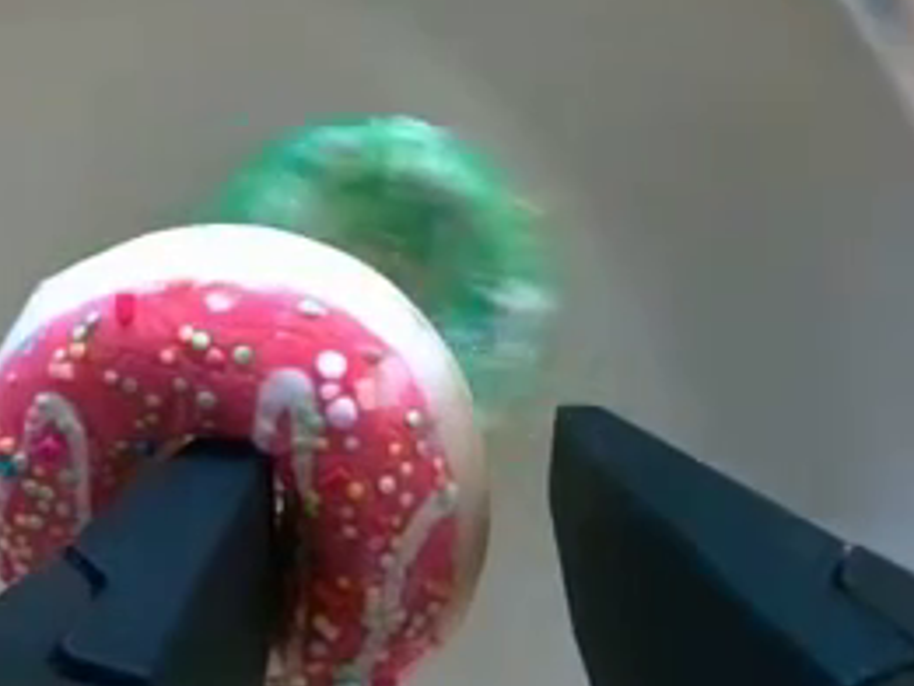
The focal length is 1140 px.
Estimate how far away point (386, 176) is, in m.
0.149
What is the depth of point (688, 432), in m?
0.160
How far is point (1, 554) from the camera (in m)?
0.098
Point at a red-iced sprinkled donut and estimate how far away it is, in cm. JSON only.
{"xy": [232, 379], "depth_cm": 9.1}
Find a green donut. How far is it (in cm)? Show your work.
Location: (390, 197)
Endpoints: (274, 140), (546, 324)
Size in the image = sqrt((546 - 274)^2 + (324 - 140)^2) = 328 px
Real size ≈ 4.4 cm
Distance = focal length * real size / size in the image = 1140 * 4.4 / 328 = 15.3 cm
